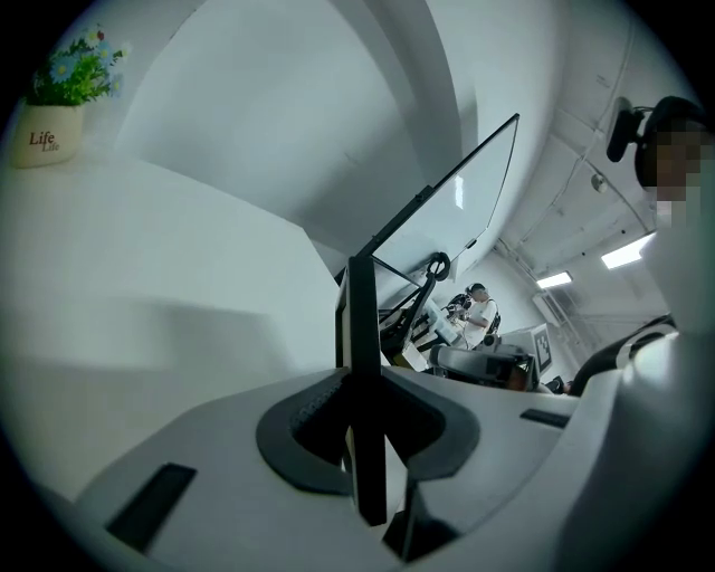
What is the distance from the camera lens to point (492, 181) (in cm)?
66.5

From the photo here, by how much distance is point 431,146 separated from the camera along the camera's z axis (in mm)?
665

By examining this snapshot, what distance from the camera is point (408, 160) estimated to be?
26.76 inches

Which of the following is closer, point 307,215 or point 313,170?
point 313,170

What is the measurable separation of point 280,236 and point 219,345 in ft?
0.985

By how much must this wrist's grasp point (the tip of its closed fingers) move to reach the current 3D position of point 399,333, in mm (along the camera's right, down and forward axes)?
(219, 233, 831)

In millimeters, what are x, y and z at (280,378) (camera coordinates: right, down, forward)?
(-82, 98, 153)

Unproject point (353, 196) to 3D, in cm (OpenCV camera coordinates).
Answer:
(-2.9, -39.6, 70.6)

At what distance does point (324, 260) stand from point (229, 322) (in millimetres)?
825

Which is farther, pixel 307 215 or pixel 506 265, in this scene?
pixel 506 265

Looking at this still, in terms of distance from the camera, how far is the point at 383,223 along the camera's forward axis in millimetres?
973

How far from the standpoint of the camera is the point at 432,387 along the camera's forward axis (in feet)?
0.237

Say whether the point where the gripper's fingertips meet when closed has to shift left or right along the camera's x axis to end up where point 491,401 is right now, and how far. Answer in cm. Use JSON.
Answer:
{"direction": "right", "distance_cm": 4.5}

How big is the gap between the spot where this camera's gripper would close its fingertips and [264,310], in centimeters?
16.0

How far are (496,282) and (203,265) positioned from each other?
193.16 inches

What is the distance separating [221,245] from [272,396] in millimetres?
243

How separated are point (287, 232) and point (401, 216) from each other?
0.364m

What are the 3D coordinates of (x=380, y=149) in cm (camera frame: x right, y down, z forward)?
(8.2, -54.8, 57.4)

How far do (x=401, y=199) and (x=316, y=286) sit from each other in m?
0.798

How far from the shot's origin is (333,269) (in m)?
1.068

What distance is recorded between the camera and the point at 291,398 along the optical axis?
0.214ft

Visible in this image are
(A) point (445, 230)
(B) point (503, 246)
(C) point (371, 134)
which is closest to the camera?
(C) point (371, 134)

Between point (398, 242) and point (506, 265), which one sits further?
point (506, 265)

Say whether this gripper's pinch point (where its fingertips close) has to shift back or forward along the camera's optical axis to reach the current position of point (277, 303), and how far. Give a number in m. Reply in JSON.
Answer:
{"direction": "forward", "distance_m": 0.115}

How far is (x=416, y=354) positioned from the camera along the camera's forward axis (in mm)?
1088

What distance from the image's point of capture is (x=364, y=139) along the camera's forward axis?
0.512 m

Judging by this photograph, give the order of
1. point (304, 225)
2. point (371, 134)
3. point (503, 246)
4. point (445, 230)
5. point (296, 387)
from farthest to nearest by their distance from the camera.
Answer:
point (503, 246) > point (445, 230) > point (304, 225) > point (371, 134) > point (296, 387)
